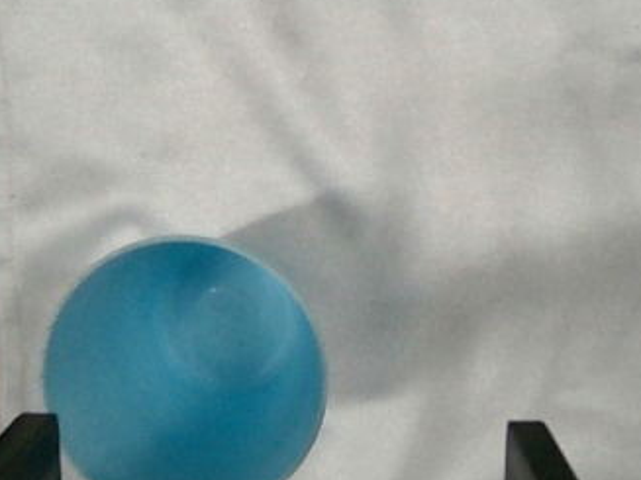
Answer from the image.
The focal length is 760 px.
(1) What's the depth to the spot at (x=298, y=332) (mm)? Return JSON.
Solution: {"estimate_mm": 281}
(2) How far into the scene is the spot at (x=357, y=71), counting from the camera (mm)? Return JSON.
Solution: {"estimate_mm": 276}
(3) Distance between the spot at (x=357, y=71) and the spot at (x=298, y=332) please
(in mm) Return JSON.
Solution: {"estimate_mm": 98}
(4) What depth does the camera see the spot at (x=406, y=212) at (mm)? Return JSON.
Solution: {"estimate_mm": 280}
